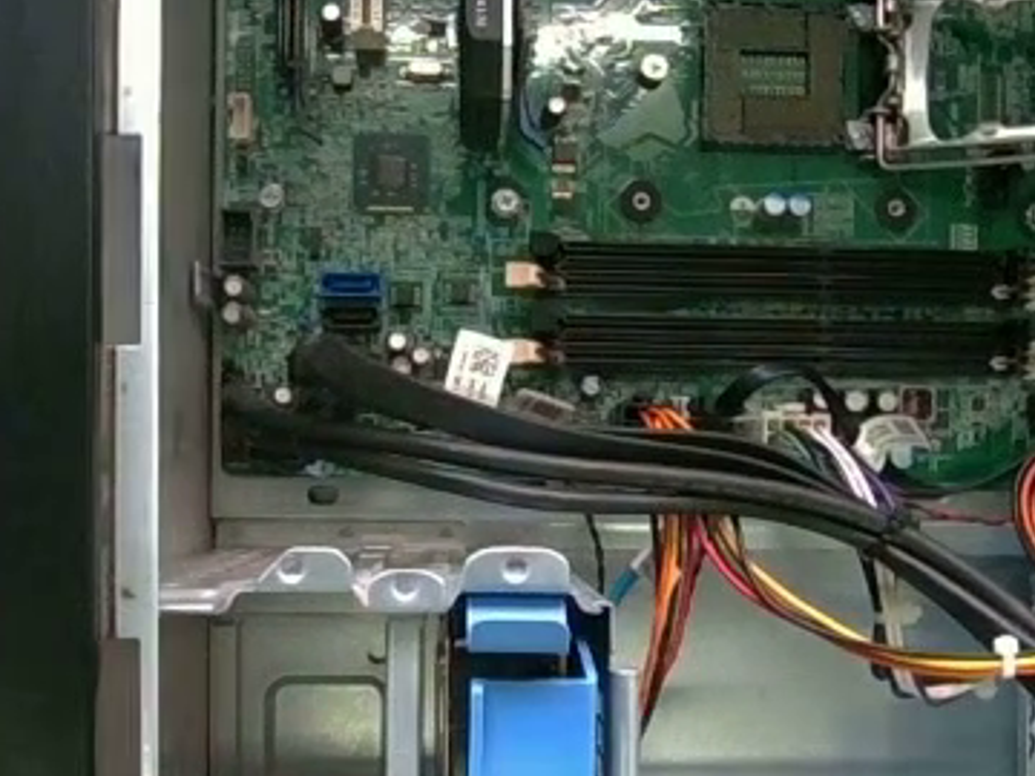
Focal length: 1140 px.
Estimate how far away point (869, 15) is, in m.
0.33
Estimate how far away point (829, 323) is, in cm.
32.7
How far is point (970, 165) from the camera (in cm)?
32.8
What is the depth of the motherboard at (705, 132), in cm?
33.0
